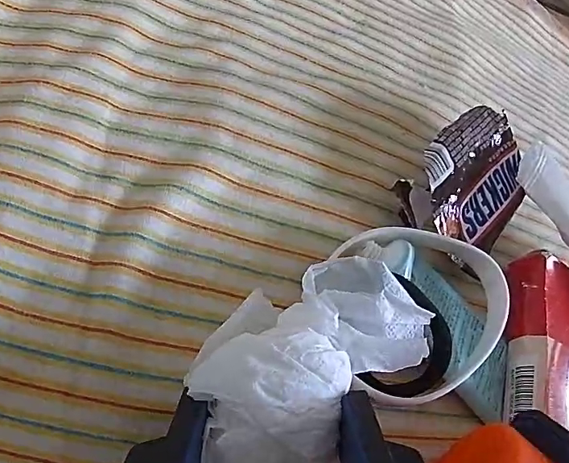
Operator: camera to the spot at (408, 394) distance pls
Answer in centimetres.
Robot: That's 13.8 centimetres.
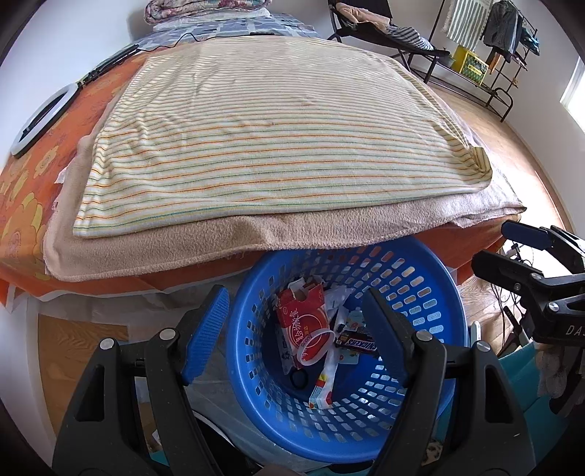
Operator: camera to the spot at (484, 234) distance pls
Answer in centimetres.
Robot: That's 26.7 centimetres.
